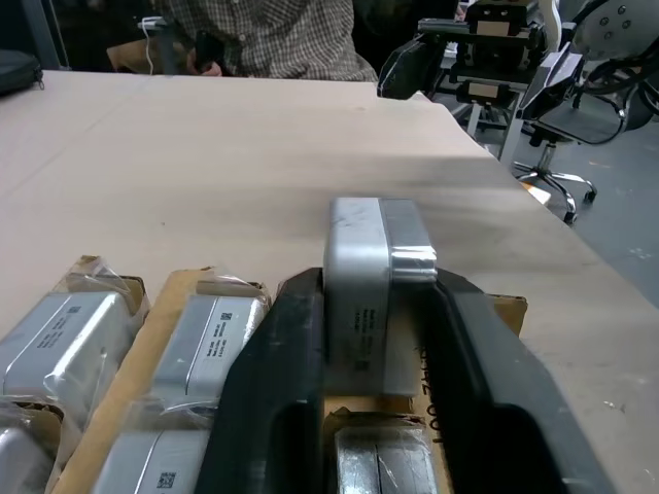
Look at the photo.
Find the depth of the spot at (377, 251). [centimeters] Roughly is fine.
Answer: 8 centimeters
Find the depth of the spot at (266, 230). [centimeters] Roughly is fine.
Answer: 26 centimeters
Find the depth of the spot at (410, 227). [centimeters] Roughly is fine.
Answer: 9 centimeters
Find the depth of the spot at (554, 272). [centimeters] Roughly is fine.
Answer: 24 centimeters
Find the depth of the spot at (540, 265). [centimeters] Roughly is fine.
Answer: 24 centimeters
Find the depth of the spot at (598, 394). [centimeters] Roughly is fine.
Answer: 16 centimeters
